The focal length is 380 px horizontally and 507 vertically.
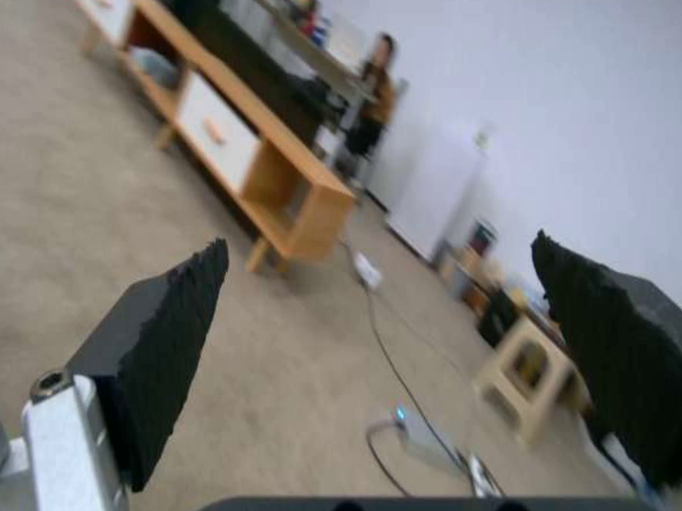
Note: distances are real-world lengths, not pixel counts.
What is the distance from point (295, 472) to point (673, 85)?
4.151 m

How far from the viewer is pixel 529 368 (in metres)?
2.789

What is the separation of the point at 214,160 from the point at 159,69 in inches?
23.24

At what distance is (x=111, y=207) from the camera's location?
1223 millimetres

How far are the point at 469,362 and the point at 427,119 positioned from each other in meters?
2.384

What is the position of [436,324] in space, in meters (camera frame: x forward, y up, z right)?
(2.569, -0.359, 0.659)

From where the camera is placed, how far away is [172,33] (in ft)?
5.782

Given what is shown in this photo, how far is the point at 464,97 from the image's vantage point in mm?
3967

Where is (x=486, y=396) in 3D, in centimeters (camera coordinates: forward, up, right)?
(217.1, -62.0, 85.4)

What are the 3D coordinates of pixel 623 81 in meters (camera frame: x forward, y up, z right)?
(3.387, 1.218, 2.623)

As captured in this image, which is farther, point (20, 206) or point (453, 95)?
point (453, 95)

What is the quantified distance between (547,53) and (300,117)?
308.1 centimetres

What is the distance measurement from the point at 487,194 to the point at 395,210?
3.284 feet

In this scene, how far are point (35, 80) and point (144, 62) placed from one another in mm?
436

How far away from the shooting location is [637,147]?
3.362 metres

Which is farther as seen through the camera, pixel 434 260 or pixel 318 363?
pixel 434 260

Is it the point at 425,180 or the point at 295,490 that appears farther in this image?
the point at 425,180

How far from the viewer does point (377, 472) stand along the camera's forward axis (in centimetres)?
111.2

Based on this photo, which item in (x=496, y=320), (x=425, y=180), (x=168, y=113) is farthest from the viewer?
(x=425, y=180)

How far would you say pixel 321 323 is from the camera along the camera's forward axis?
1560 mm

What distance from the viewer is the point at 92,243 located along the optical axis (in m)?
1.050

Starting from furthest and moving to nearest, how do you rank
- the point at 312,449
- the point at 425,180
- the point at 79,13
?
the point at 425,180 > the point at 79,13 > the point at 312,449

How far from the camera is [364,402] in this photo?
134.1cm
